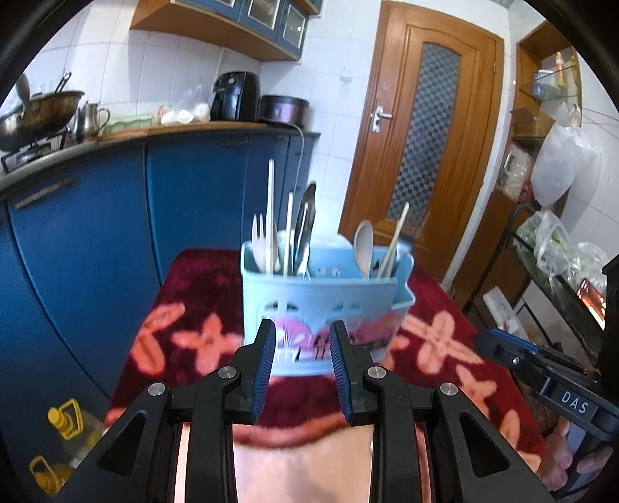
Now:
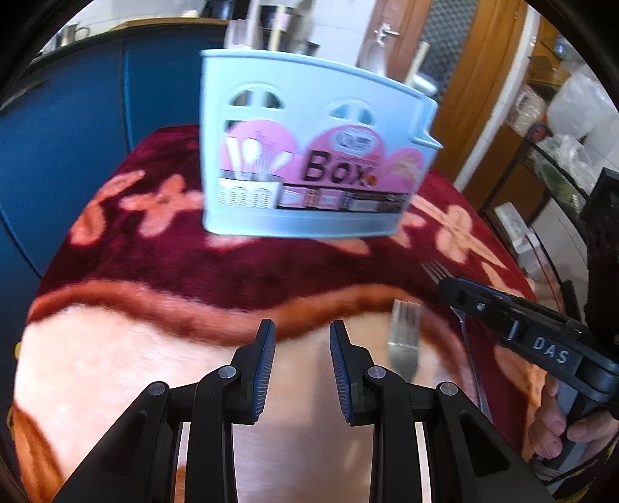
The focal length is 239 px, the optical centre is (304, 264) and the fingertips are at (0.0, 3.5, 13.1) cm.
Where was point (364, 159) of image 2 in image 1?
[355, 330]
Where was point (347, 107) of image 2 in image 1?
[343, 304]
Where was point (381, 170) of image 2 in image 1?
[368, 332]
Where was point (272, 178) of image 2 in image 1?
[293, 347]
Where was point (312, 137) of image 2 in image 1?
[319, 326]
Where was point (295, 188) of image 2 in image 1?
[308, 349]
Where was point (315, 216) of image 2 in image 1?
[322, 363]
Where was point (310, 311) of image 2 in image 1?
[320, 427]
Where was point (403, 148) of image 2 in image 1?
[383, 316]
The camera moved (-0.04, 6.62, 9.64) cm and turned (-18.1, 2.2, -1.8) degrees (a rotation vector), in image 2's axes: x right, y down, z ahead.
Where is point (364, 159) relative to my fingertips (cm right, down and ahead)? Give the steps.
Match in image 1: (355, 330)
Lens distortion: too large to triangulate
Estimated depth ~ 15.5 cm
Right of the camera ~ 4.3 cm
Down from the camera ~ -7.5 cm
From the fingertips = (right, down, depth) - fingertips = (4.3, -7.5, 15.5) - (0.0, 3.5, 13.1) = (4.3, -11.0, 2.4) cm
Would the fingertips close on that exact spot? no
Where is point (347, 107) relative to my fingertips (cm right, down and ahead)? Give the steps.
Match in image 1: (343, 304)
Lens distortion: too large to triangulate
Estimated depth ~ 12.3 cm
Right of the camera ~ 2.7 cm
Down from the camera ~ -9.7 cm
From the fingertips = (right, down, depth) - fingertips = (2.7, -9.7, 12.3) - (0.0, 3.5, 13.1) = (2.7, -13.2, -0.8) cm
Would the fingertips close on that exact spot? no
